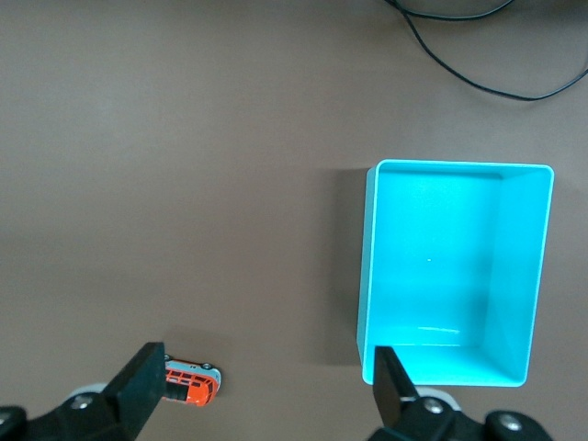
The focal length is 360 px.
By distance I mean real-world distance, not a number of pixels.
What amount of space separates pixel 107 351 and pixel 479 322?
0.63 m

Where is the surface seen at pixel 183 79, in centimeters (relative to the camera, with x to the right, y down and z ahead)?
(-17.3, -21.9, 54.2)

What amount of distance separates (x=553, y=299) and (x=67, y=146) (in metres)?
0.84

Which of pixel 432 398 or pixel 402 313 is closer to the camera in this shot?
pixel 432 398

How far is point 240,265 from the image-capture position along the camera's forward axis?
1.909 ft

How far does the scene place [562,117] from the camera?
56.1cm

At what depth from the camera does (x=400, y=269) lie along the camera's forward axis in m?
0.59

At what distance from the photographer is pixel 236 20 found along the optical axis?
0.53 m

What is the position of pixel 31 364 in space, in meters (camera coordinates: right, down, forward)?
(-0.448, 0.241, 0.596)

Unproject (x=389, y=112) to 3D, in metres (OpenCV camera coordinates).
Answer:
(0.146, -0.172, 0.556)

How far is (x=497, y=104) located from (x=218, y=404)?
68.1 cm

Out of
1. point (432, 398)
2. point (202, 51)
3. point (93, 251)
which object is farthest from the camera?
point (93, 251)

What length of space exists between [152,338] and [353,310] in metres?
0.34

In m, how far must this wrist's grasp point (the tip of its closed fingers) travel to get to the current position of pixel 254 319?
0.45

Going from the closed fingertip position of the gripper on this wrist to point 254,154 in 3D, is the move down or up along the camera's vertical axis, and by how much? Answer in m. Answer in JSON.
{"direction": "up", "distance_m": 0.165}

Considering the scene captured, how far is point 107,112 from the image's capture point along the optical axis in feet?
1.79

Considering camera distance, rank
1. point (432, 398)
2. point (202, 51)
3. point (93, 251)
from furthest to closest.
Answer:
point (93, 251)
point (202, 51)
point (432, 398)

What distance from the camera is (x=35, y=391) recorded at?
60.3 centimetres

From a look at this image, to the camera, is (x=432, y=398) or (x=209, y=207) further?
(x=209, y=207)

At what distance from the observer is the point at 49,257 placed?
0.57m

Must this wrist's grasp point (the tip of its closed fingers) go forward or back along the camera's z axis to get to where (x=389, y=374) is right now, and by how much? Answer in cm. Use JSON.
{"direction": "back", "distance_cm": 4.0}

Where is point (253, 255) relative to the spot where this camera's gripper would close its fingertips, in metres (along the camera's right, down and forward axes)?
(-0.059, -0.005, 0.416)

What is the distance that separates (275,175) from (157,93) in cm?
22.0

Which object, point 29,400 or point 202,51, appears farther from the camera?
point 29,400

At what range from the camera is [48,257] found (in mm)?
573

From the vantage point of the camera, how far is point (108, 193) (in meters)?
0.56

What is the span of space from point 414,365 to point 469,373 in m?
0.08
